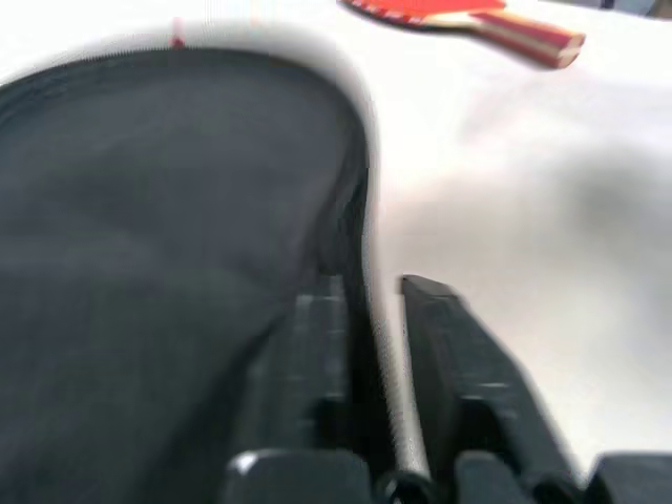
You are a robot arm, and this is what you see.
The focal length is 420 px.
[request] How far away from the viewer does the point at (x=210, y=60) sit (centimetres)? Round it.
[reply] Roughly 21 centimetres
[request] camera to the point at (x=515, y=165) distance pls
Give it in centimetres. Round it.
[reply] Roughly 22 centimetres
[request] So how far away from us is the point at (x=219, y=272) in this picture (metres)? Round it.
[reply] Roughly 0.11 metres
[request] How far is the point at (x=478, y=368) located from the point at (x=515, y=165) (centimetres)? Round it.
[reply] Roughly 19 centimetres
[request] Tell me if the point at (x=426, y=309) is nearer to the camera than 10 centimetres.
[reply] Yes
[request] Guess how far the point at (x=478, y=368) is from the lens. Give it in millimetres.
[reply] Roughly 64 millimetres
